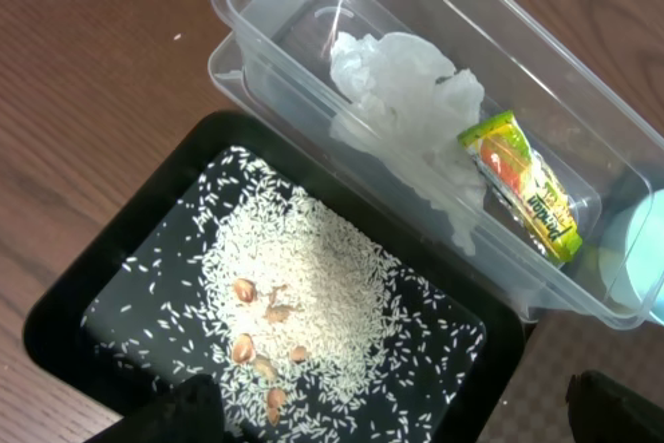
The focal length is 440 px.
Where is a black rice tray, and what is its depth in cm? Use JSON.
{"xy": [230, 285], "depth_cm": 30.0}
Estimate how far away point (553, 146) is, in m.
0.371
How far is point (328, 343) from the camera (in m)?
0.313
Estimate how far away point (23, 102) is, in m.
0.285
